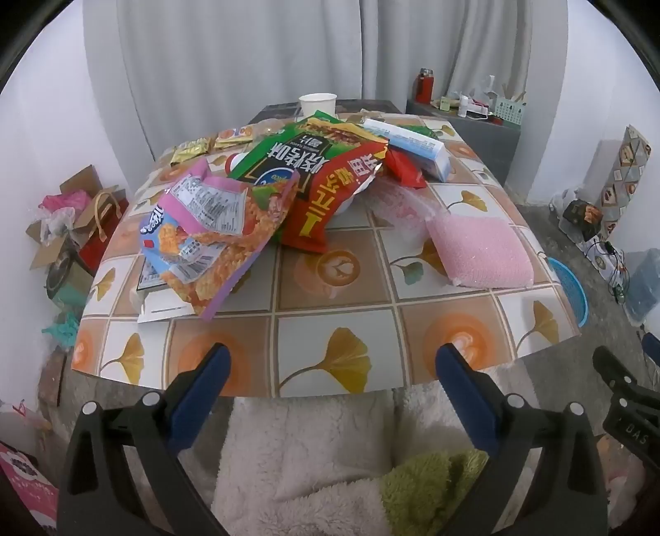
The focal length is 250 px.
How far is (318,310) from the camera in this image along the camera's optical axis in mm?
197

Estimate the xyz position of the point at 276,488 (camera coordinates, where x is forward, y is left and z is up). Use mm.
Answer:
(119, 35, -141)

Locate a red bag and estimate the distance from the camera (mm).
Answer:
(330, 202), 209 mm

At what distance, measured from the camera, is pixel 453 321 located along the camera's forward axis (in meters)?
0.18

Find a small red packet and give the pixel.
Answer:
[406, 167]

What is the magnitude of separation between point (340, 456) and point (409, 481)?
1.91 inches

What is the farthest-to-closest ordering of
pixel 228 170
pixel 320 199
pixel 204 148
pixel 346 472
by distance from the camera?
pixel 204 148 → pixel 228 170 → pixel 320 199 → pixel 346 472

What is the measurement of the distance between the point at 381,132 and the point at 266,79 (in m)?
1.06

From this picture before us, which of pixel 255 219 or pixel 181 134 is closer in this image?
pixel 255 219

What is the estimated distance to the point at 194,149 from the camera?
1.529ft

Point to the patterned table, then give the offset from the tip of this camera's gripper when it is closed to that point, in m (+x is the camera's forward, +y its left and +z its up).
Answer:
[330,289], offset (0.079, -0.001, 0.023)

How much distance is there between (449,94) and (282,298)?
1.50 meters

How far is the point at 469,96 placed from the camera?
973 mm

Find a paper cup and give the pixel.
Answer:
(318, 103)

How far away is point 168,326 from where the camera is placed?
191mm

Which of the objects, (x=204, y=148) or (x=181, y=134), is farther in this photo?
(x=181, y=134)

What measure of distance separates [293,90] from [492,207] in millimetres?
1162

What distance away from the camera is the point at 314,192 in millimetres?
208

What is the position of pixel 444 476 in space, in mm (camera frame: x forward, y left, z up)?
(101, -68, -119)

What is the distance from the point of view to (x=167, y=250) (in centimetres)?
21.1

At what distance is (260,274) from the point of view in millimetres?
223
